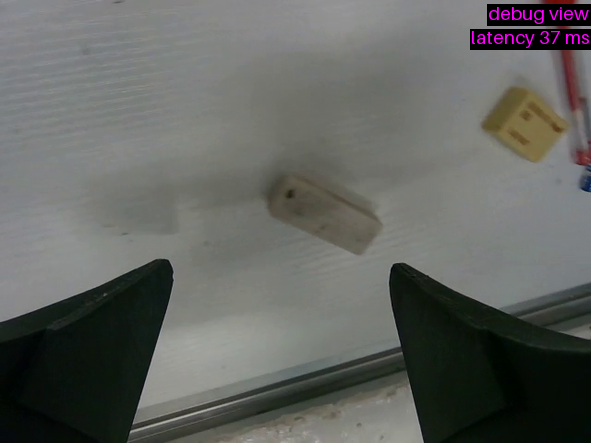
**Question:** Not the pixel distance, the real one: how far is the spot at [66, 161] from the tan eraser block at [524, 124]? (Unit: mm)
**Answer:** 193 mm

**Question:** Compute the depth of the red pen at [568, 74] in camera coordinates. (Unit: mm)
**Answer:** 162 mm

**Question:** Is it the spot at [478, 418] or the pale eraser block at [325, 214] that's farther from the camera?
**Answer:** The pale eraser block at [325, 214]

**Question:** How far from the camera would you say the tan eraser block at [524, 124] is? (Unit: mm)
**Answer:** 159 mm

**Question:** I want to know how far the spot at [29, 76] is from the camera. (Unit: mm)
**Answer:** 121 mm

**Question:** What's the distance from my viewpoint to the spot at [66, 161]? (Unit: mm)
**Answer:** 137 mm

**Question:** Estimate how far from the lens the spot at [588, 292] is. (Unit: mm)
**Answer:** 261 mm

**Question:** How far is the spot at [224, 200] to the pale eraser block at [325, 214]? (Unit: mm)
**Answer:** 46 mm

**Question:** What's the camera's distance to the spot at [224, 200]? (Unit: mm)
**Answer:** 160 mm

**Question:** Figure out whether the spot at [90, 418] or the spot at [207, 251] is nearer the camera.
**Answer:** The spot at [90, 418]

